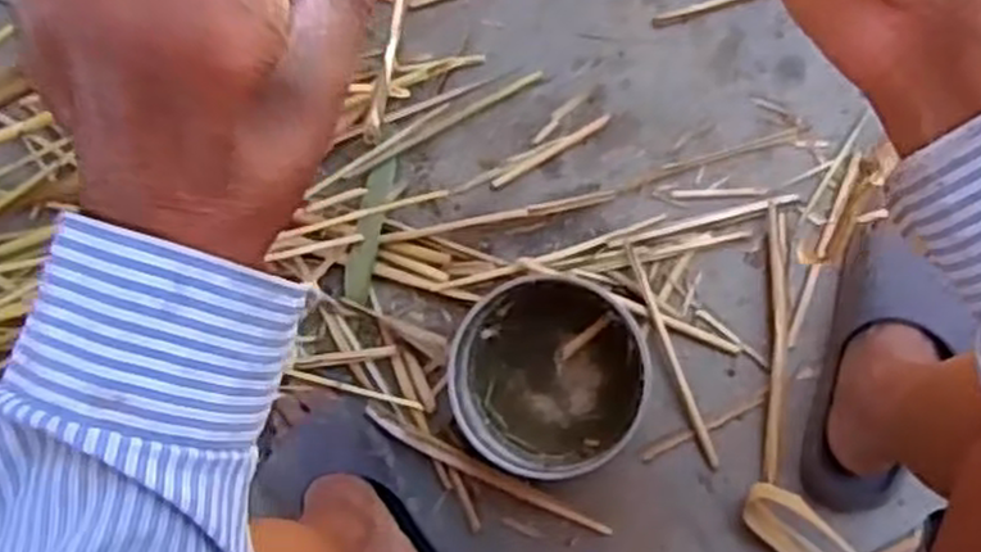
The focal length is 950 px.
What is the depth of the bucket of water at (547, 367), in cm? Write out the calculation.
Edges: (547, 277), (547, 482)
True span ≈ 17.2 cm
Span in the image = 482 - 277 = 205 px
Distance from the camera = focal length · true span / span in the image = 950 · 17.2 / 205 = 79.7 cm
